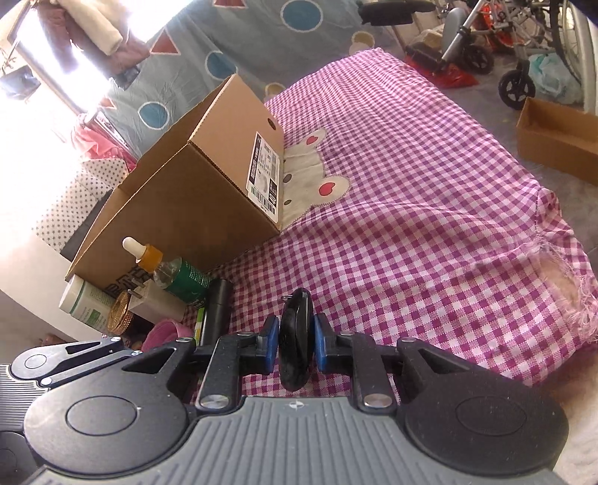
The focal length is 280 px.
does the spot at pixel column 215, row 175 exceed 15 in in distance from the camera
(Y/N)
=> N.
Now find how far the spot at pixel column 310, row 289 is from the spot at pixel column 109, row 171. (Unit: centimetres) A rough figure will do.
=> I'd say 148 cm.
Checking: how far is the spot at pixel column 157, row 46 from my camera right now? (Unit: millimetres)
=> About 1080 mm.
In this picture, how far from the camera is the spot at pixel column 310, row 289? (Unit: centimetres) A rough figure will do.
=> The spot at pixel column 310, row 289 sits about 19 cm away.
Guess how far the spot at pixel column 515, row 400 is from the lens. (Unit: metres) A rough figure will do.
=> Maybe 0.04 m.
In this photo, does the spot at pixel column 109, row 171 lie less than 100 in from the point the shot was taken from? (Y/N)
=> Y.
